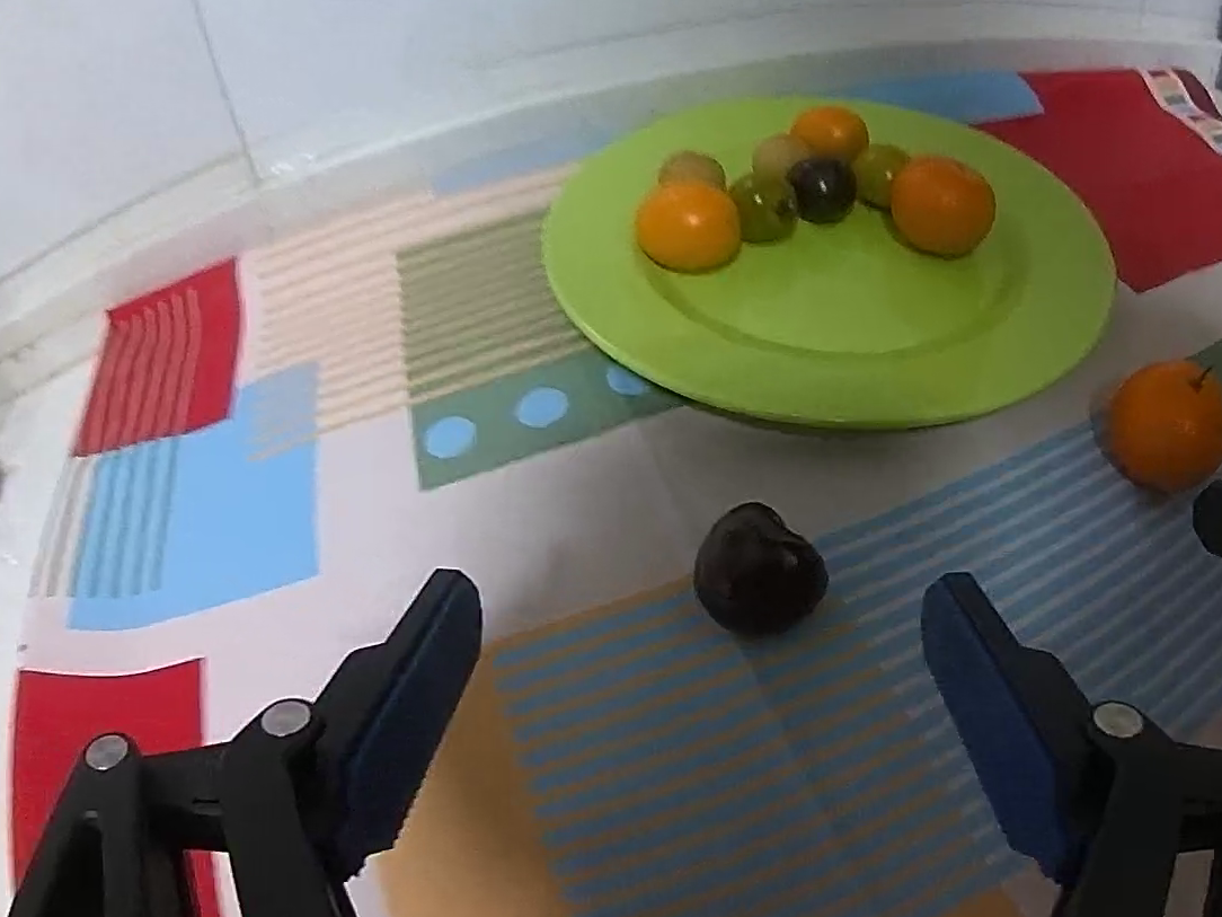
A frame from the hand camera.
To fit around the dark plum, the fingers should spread one inch.
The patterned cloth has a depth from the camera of five inches.
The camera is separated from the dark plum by six inches.
